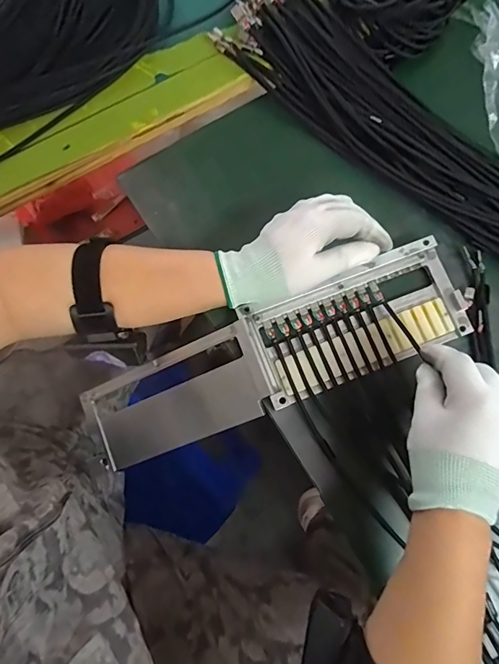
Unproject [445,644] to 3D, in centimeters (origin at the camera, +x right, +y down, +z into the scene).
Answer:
(12.5, 20.0, 26.3)

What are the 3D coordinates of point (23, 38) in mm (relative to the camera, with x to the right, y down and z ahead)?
(-201, -260, 367)

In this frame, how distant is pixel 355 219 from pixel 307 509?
54.1 cm

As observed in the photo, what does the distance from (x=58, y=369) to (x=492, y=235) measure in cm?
50.9

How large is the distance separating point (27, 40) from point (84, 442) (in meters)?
0.421

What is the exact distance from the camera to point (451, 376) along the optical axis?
0.307 m

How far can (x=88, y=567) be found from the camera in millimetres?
305

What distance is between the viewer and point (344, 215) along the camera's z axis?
0.350m

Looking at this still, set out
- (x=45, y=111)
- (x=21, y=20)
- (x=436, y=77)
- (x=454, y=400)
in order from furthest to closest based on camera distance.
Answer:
(x=436, y=77) → (x=45, y=111) → (x=21, y=20) → (x=454, y=400)

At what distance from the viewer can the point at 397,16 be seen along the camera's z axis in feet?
1.337

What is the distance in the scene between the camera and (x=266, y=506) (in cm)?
88.9

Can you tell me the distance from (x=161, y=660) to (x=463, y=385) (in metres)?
0.365

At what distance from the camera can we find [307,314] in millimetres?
387

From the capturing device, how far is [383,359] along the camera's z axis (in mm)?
383

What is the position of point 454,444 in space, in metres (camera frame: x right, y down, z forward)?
(0.139, 0.076, 0.280)

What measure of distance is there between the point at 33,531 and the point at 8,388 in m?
0.309

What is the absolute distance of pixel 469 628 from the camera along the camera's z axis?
266 mm

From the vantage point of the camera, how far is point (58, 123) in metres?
0.404

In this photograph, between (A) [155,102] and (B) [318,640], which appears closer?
(B) [318,640]

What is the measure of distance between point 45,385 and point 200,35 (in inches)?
16.98

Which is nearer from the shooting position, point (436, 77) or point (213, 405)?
point (213, 405)

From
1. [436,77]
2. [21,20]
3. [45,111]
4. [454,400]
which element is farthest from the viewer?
[436,77]

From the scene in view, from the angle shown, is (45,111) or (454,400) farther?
(45,111)
